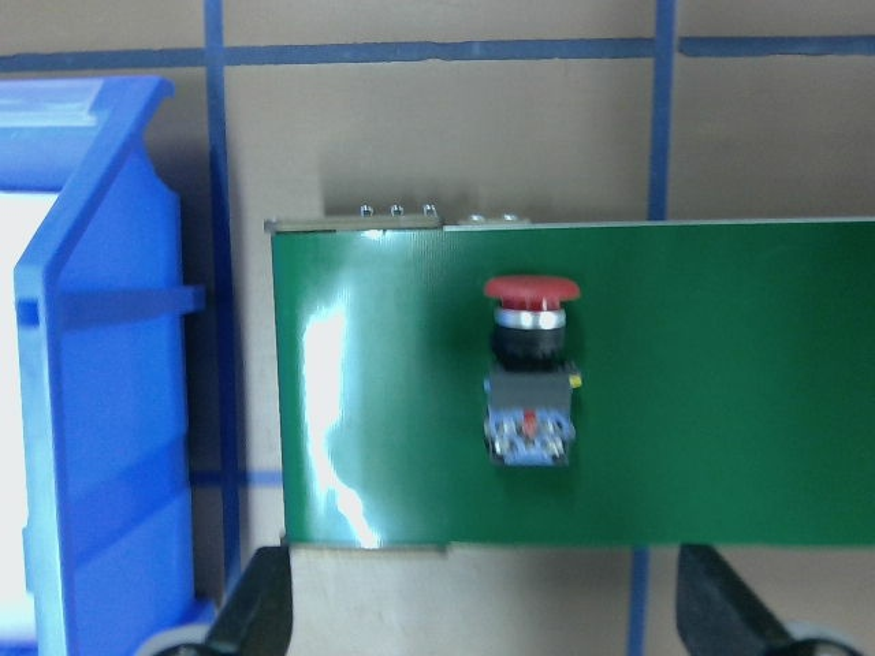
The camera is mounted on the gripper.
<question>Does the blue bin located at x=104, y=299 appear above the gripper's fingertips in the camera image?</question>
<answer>yes</answer>
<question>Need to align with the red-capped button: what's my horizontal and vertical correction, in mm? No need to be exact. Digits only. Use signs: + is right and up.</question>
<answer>[+21, +60]</answer>
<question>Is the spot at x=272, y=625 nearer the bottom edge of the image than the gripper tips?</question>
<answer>yes</answer>
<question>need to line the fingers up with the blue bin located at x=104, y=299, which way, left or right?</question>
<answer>left</answer>
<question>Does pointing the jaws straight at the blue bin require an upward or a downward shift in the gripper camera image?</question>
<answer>up</answer>
